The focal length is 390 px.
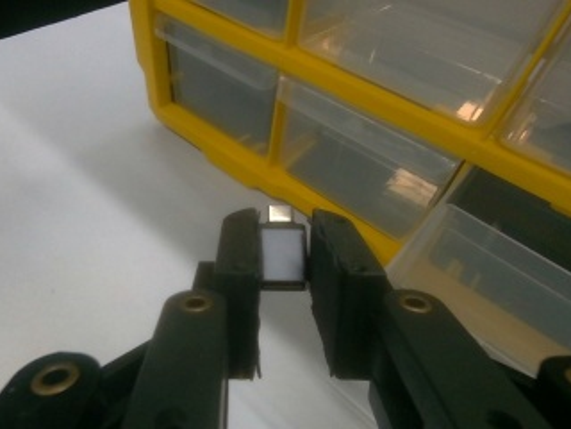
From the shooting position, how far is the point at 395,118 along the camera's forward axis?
8.42 inches

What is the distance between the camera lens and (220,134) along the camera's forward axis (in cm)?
32.6

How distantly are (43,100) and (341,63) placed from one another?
0.30 meters

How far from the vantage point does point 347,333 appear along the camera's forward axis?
0.08 meters

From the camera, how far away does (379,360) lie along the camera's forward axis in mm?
74

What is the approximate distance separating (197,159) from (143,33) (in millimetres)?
108

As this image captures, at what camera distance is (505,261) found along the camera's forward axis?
194mm

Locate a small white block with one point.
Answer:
[282,256]

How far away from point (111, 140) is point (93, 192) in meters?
0.07

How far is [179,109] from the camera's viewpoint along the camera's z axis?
340 mm

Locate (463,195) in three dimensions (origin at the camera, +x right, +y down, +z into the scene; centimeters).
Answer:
(9.7, -1.0, 22.3)

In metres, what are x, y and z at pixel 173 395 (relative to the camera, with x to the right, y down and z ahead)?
(-0.014, 0.023, 0.048)

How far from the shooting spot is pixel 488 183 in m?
0.22

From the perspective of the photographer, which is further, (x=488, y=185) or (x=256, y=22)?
(x=256, y=22)

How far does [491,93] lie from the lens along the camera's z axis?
0.19 meters

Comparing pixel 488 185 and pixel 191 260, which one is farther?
pixel 191 260

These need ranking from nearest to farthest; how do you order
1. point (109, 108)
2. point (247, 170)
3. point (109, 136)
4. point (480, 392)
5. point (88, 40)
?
point (480, 392), point (247, 170), point (109, 136), point (109, 108), point (88, 40)

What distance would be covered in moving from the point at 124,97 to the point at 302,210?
22.7 centimetres
